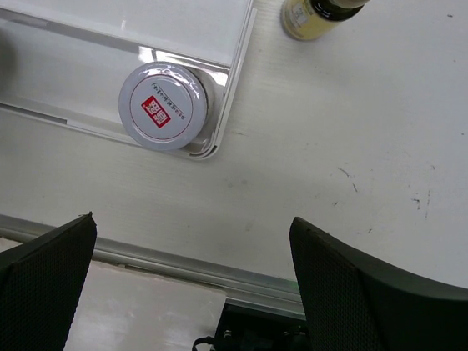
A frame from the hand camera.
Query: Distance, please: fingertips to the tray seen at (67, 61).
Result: around 253 mm
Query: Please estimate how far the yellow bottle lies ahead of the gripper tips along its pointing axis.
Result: around 129 mm
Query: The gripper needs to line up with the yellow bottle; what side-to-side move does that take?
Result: 74 mm to the right
